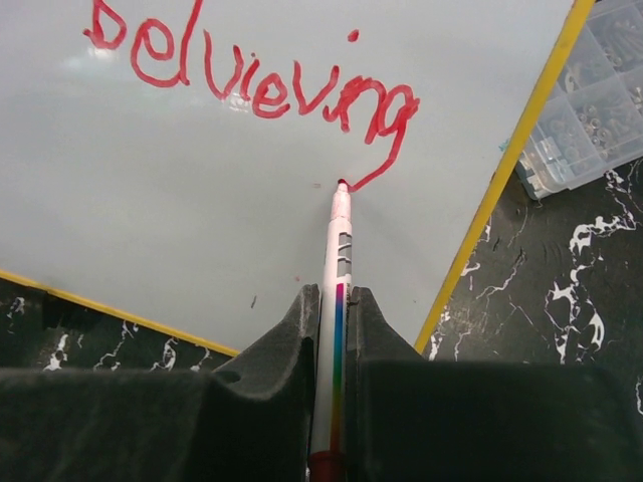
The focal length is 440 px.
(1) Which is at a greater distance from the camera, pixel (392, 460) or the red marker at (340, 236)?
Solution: the red marker at (340, 236)
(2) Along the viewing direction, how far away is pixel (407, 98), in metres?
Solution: 0.167 metres
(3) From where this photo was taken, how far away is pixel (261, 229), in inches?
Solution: 8.9 inches
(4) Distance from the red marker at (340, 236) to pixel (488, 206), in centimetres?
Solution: 6.9 centimetres
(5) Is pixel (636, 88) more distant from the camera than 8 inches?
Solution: yes
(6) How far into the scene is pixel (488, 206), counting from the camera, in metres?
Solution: 0.181 metres
